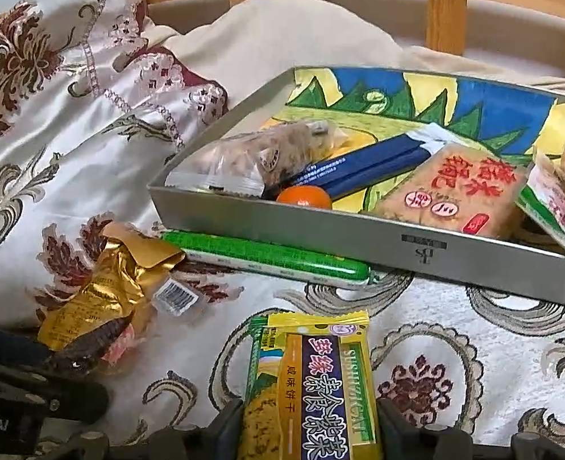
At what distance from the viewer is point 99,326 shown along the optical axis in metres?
0.20

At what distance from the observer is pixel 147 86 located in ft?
1.27

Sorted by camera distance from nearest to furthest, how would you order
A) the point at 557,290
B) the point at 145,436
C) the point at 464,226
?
the point at 145,436 < the point at 557,290 < the point at 464,226

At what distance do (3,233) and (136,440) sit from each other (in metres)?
0.17

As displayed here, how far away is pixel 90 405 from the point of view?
15.7 cm

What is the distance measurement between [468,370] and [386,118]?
267 millimetres

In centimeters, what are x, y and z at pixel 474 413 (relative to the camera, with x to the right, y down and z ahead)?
(8.0, 7.4, 15.3)

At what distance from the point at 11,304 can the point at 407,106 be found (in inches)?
14.34

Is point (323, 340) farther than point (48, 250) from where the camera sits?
No

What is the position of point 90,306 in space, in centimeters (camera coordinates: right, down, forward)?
(-11.1, 3.9, 22.4)

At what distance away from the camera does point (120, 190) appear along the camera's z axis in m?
0.31

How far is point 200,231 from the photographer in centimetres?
28.2

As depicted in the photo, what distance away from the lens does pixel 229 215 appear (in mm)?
257

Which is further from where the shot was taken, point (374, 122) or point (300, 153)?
point (374, 122)

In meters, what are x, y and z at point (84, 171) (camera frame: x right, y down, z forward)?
(-0.147, -0.049, 0.293)

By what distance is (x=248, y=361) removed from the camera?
7.81 inches

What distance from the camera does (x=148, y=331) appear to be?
0.719 feet

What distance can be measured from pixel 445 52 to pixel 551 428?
44.7cm

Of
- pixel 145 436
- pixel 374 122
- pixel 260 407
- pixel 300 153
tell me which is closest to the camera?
pixel 260 407

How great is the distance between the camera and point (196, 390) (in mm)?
184

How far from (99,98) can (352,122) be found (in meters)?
0.24

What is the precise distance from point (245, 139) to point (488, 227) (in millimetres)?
145

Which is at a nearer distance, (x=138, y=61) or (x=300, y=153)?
(x=300, y=153)
